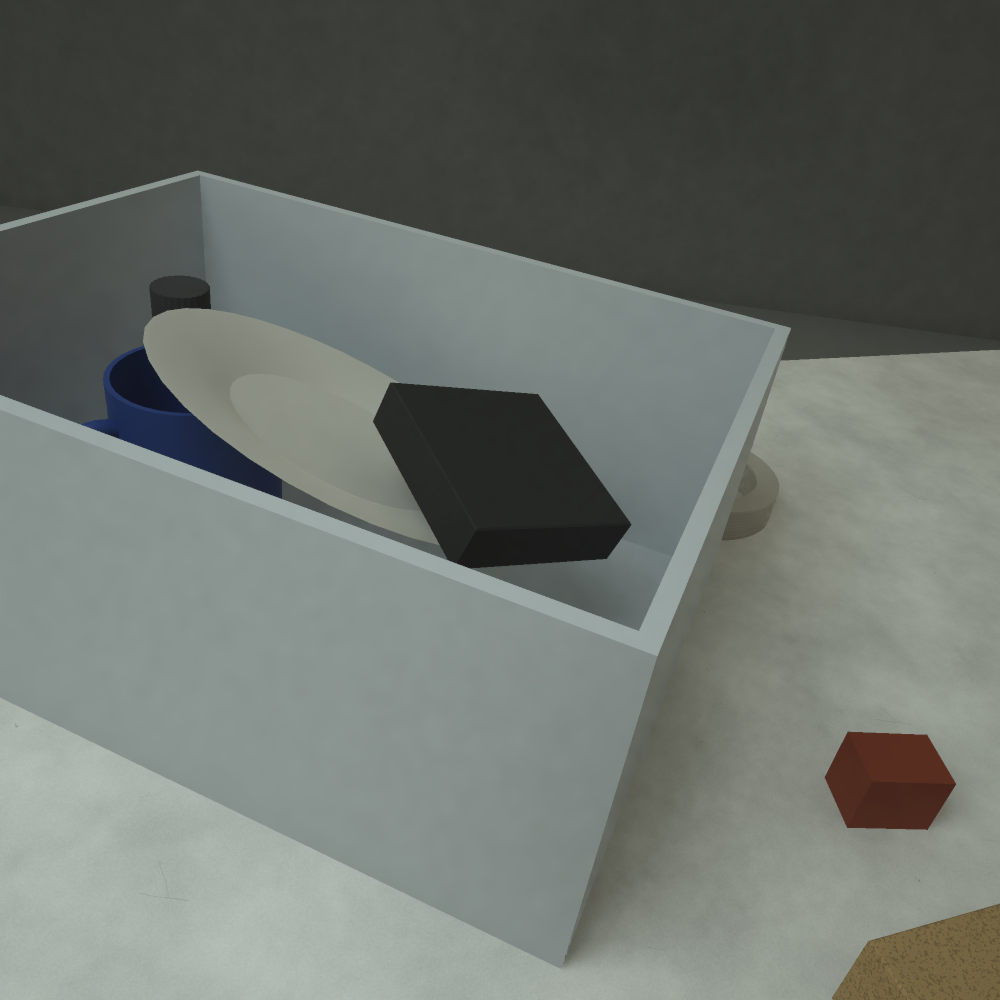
[request] which is deeper the box seen at x=497, y=477 or the plate seen at x=288, y=409
Answer in a sentence.
[reply] The plate sits farther back.
[request] Which has the larger depth value, the block seen at x=888, y=781 or point x=481, y=663? Tell me briefly.
[reply] The block seen at x=888, y=781, by depth.
[request] Can you estimate how far point x=481, y=663 is from the box seen at x=497, y=477? Tell me briefly.
[reply] About 120 millimeters.
